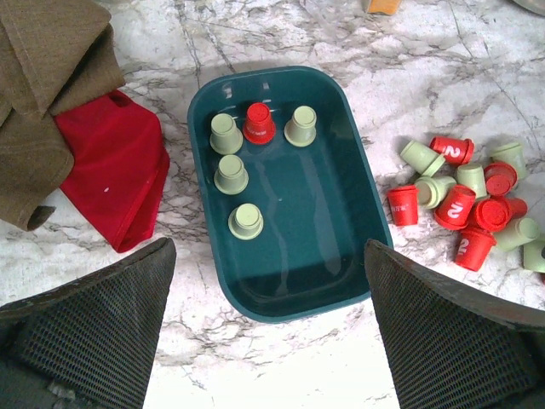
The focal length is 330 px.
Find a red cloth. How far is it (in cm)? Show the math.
Pixel: (114, 185)
Edges: (95, 99), (134, 246)
Size in pixels = √((134 - 95)² + (246 - 99)²) = 152 px
True size ≈ 15.6 cm
Depth = focal length × true size / size in pixels = 330 × 15.6 / 152 = 33.9 cm
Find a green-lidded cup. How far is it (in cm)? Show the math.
Pixel: (523, 230)
Edges: (511, 220), (521, 245)
Size in pixels = √((521 - 511)² + (245 - 220)²) = 27 px
True size ≈ 2.8 cm
Depth = focal length × true size / size in pixels = 330 × 2.8 / 27 = 34.2 cm
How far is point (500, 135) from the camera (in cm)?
43.0
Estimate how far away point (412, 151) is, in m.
0.383
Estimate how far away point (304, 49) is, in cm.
42.9
